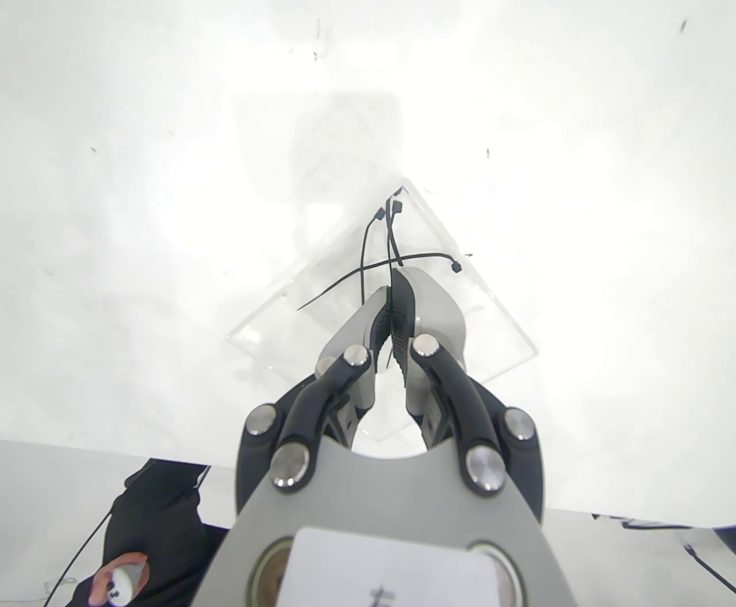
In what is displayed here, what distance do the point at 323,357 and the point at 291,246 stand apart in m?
0.065

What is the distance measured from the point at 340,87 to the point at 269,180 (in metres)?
0.049

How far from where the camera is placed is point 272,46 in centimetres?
9.4

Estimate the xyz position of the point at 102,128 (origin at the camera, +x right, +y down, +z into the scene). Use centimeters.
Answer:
(-11.7, -6.3, 10.4)

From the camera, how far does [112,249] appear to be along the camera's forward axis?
0.415 ft

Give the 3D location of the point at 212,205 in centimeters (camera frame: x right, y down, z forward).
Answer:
(-8.3, -3.6, 11.9)

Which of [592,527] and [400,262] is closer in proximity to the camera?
[400,262]

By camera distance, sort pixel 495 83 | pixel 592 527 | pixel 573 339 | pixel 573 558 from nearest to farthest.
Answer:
1. pixel 495 83
2. pixel 573 339
3. pixel 592 527
4. pixel 573 558

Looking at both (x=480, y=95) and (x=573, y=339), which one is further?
(x=573, y=339)

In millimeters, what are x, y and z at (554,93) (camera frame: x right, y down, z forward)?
(66, -76, 103)

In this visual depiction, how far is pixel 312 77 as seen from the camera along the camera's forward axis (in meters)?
0.099

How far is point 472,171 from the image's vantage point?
116mm

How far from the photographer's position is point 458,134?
4.28 inches

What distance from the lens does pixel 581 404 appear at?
193mm

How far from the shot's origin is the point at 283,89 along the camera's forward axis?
0.100 metres

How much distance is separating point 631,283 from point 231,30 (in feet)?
0.721

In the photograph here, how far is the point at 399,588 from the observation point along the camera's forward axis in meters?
0.040

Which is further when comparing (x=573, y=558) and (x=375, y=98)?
(x=573, y=558)

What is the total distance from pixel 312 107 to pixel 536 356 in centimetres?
18.7

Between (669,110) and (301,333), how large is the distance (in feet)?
0.673

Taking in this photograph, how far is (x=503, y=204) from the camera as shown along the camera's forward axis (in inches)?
4.83

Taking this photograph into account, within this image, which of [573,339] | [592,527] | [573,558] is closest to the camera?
[573,339]

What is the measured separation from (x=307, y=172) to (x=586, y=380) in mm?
221
